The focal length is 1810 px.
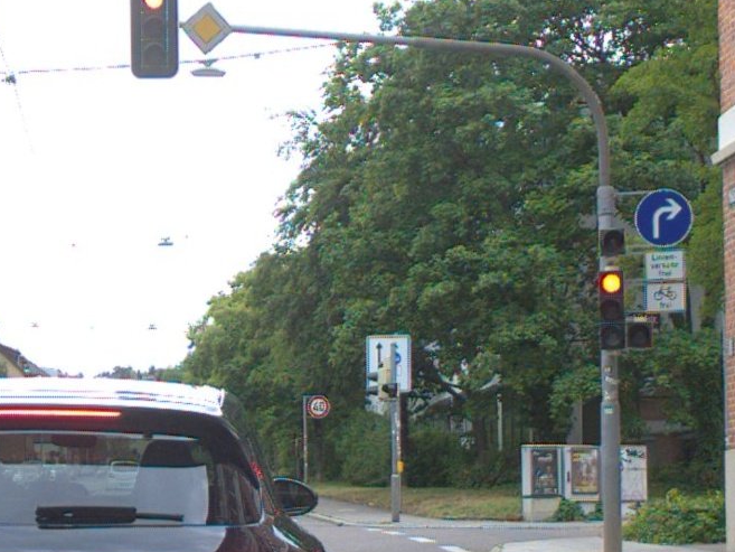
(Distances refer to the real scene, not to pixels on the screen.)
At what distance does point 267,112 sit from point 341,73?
10338 mm

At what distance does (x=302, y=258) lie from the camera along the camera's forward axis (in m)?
55.9

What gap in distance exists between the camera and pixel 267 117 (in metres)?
56.2

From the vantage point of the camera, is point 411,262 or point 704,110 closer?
point 704,110

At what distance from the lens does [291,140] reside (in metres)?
54.9

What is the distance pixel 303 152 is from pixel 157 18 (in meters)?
34.3

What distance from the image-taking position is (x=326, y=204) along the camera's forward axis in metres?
51.5

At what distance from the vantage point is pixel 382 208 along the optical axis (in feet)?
146

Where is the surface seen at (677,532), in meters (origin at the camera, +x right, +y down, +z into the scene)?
(3.86, 3.06, 22.90)

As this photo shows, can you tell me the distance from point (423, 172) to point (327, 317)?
8892mm

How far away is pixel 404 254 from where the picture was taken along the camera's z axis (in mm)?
44463

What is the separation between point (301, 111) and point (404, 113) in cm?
1254

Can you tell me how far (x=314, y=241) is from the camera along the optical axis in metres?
53.9

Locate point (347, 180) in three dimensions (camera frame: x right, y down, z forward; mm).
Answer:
(-610, -2574, 51990)

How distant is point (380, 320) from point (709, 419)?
9.17 m

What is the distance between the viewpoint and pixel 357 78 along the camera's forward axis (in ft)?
151

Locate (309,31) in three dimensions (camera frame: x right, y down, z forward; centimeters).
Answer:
(-65, -250, 1980)

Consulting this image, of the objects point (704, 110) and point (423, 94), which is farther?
point (423, 94)

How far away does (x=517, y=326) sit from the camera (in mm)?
40820

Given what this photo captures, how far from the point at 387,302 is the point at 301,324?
38.5ft
